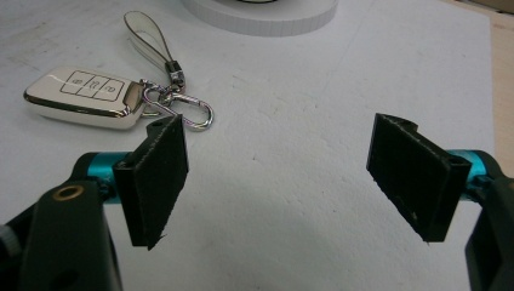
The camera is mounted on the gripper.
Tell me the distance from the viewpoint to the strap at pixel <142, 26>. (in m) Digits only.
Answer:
0.226
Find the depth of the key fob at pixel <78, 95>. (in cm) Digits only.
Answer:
15.0
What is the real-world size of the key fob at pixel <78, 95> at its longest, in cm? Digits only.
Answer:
6.4
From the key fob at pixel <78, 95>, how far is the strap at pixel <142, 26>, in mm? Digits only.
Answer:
107
